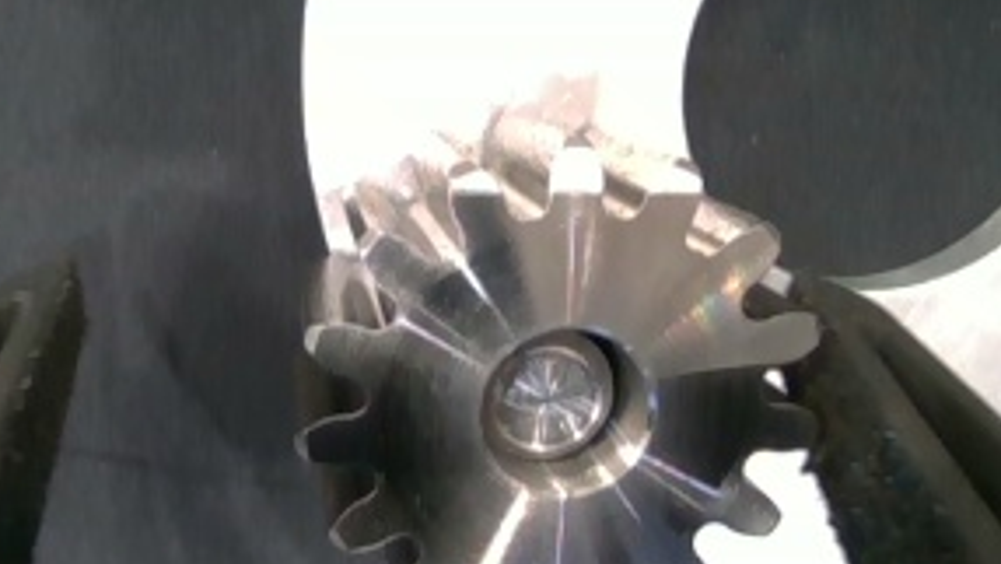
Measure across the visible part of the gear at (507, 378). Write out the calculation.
True span ~ 4.4 cm
Endpoints: (313, 324), (751, 447)
Span in the image = sqrt((751 - 313)**2 + (447 - 324)**2) = 455 px
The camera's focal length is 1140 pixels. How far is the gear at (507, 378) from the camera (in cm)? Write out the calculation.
Depth = focal length * true span / span in the image = 1140 * 4.4 / 455 = 11.0 cm
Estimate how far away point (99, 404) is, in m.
0.15
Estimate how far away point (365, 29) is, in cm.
13.2
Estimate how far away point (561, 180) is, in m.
0.11
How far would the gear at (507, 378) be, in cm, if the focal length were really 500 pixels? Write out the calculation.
Depth = focal length * true span / span in the image = 500 * 4.4 / 455 = 4.8 cm
